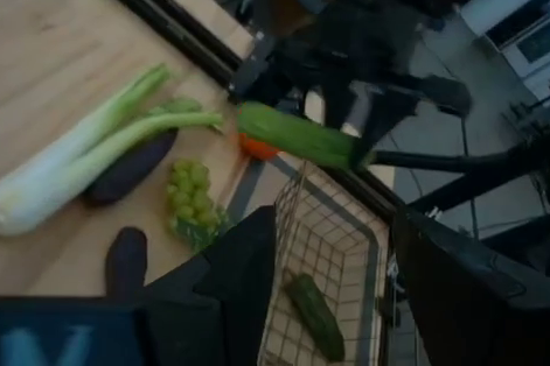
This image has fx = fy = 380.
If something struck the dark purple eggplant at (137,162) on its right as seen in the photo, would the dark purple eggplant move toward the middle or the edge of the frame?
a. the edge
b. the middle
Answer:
a. the edge
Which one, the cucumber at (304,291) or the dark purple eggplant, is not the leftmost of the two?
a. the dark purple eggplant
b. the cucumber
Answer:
b. the cucumber
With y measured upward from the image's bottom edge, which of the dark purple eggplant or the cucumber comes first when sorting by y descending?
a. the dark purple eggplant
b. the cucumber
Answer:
a. the dark purple eggplant
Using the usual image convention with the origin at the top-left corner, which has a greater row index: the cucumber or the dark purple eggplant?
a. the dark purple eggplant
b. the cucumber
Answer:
b. the cucumber
